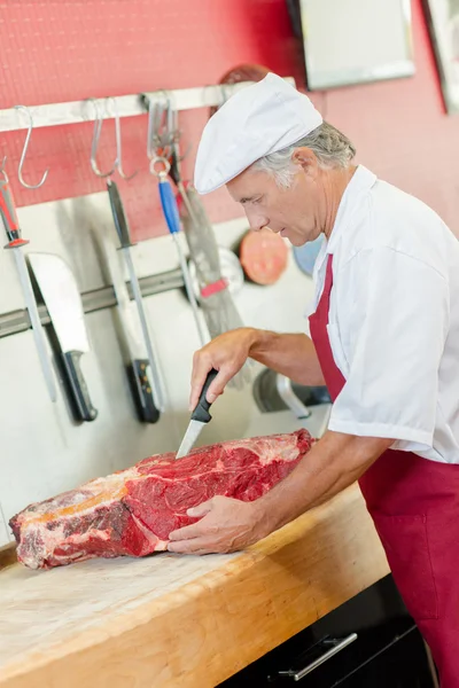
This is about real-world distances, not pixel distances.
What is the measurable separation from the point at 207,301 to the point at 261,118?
0.95 m

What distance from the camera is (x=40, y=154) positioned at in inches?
95.0

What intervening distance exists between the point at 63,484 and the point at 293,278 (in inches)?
41.1

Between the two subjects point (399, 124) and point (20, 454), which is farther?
point (399, 124)

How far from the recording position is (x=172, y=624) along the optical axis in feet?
5.16

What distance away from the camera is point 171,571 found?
1.76m

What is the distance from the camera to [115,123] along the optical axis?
102 inches

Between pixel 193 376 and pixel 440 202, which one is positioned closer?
pixel 193 376

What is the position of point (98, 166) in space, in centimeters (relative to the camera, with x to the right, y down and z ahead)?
(-35, -48, 254)

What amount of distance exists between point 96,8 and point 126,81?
0.68 ft

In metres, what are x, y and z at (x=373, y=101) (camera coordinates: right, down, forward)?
(0.52, -0.88, 3.43)

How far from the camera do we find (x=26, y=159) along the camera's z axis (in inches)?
93.9

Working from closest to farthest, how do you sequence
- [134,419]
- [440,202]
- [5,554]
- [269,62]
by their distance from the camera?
1. [5,554]
2. [134,419]
3. [269,62]
4. [440,202]

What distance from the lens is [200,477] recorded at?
1978 mm

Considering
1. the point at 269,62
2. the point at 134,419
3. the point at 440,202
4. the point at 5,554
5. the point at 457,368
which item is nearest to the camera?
the point at 457,368

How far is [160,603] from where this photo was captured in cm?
158

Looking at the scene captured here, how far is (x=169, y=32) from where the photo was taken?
2760mm

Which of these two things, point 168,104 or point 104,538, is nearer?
point 104,538

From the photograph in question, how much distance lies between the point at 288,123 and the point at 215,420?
1160mm

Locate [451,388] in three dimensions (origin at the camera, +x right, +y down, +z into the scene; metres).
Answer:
(0.42, 0.08, 1.80)

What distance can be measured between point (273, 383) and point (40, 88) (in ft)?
3.46

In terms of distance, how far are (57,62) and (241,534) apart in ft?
4.54

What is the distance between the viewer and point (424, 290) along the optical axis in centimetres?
165
